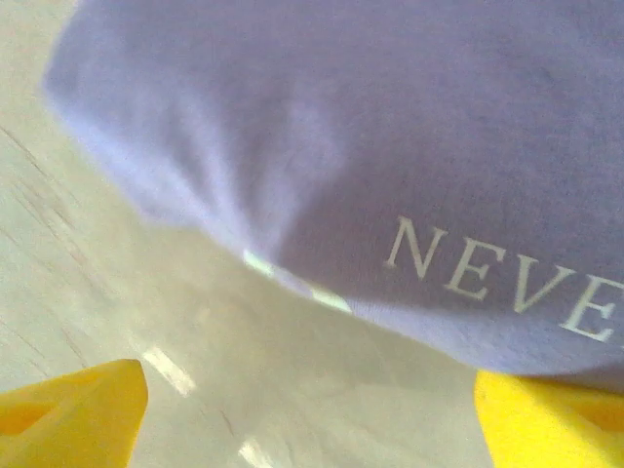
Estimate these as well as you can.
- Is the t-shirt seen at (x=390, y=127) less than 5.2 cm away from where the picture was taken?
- No
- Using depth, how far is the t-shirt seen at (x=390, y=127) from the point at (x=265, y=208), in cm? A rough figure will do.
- 4 cm
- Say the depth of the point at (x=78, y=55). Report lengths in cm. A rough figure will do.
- Roughly 13 cm from the viewpoint.
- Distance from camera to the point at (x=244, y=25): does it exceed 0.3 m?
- No
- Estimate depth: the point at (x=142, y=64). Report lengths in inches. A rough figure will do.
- Looks like 5 in.
